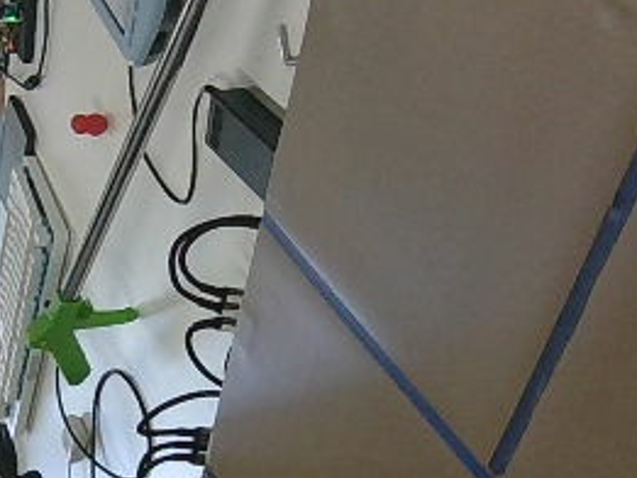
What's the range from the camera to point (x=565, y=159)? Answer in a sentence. Its depth is about 514 millimeters.
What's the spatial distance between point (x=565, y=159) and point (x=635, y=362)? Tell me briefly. Straight line: 91 millimeters.
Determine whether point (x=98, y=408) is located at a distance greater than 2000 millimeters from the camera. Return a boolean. false
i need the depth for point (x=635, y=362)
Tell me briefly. Roughly 497 millimeters from the viewpoint.
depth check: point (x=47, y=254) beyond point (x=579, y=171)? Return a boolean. true
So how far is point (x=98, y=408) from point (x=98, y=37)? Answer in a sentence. My estimate is 419 millimeters.
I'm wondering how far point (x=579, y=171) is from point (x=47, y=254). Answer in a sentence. I get 869 millimeters.
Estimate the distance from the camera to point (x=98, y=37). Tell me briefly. 1095 millimeters.
